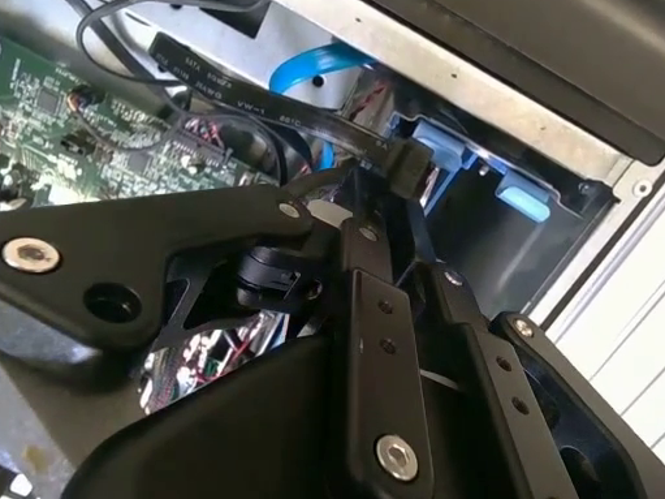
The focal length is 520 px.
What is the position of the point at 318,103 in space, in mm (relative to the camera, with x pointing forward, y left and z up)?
(208, 6, 59)

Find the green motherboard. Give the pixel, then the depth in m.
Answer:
(25, 89), 0.303 m

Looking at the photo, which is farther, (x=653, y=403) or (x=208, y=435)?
(x=653, y=403)

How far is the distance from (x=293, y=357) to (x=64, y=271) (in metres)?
0.036

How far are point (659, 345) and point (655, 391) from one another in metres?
0.039

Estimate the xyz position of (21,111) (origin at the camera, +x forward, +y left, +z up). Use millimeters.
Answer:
(308, 183, 82)

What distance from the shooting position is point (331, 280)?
0.108 metres

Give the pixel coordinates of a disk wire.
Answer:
(409,167)

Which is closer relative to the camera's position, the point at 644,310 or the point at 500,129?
the point at 500,129

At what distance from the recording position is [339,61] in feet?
0.458

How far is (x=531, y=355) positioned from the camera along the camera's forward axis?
0.357 feet

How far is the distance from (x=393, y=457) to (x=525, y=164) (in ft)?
0.367

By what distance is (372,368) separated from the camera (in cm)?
7.9

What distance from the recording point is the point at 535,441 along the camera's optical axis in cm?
7.8

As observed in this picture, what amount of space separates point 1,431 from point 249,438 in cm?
3.2

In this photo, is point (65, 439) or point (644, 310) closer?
point (65, 439)

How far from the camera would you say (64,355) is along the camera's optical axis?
2.63 inches

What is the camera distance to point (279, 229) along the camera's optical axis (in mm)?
105

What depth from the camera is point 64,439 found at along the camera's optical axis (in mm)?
63
